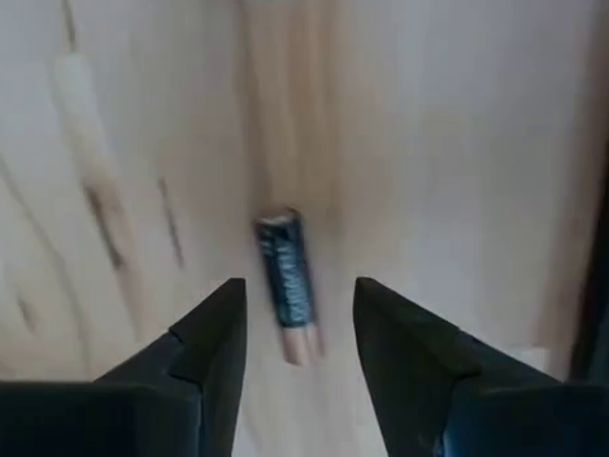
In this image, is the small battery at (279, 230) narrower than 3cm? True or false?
True.

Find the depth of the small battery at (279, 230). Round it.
12cm.

